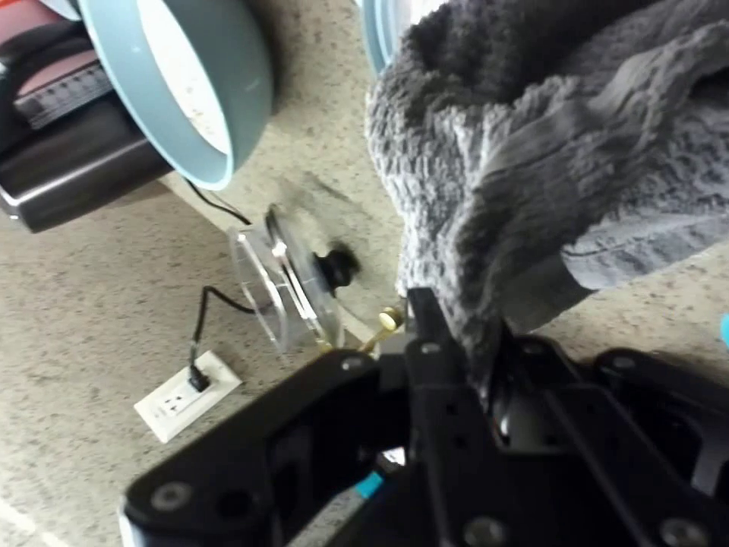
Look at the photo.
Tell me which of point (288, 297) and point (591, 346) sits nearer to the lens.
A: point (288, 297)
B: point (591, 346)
B
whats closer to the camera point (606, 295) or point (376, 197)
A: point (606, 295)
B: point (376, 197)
A
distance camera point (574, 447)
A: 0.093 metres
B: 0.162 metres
A
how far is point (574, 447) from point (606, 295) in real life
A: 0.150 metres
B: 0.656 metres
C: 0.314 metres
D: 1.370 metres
C
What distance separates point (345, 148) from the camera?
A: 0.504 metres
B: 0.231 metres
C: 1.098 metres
A
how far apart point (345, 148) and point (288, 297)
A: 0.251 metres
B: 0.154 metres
B
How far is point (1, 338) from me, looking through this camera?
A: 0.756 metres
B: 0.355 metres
A
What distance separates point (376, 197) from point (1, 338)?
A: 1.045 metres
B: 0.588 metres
B
